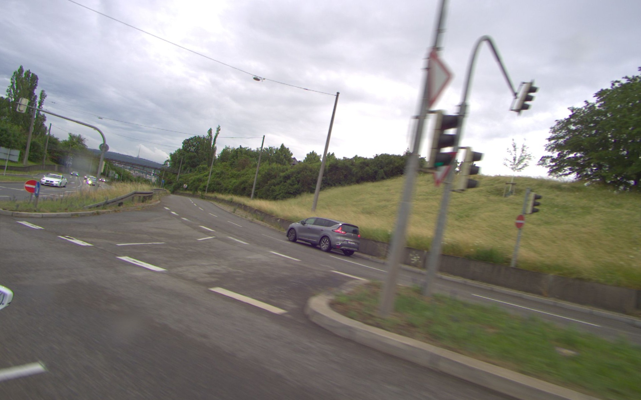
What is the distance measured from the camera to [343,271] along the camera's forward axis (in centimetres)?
974

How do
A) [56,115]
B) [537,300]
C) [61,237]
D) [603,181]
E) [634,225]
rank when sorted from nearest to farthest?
[61,237], [537,300], [634,225], [56,115], [603,181]

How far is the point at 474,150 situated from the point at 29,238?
34.3ft

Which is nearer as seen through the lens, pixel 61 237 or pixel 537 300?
pixel 61 237

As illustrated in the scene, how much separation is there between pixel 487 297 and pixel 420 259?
5.70 m

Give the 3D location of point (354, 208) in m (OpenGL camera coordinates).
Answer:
(2.69, 0.02, -27.78)

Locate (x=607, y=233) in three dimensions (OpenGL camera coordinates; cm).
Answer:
(1381, -115, -1594)

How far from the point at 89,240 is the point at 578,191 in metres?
29.2

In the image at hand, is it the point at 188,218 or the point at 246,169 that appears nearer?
the point at 188,218

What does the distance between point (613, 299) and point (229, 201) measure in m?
53.9

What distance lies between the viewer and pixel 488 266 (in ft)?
45.0

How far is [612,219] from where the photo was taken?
1742 centimetres

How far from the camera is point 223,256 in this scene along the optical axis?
8.94m

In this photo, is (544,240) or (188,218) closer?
(544,240)

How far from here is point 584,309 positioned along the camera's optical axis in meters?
10.9

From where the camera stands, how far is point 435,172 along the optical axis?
15.6 ft

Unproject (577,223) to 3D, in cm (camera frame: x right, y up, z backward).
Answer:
(1346, -74, -1733)

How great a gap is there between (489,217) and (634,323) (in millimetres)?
9603

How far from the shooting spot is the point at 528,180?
2637 cm

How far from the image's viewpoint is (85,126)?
950 inches

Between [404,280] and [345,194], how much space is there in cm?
2483

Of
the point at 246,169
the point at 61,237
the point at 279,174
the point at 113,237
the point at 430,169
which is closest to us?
the point at 430,169

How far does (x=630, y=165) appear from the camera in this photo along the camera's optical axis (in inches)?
950
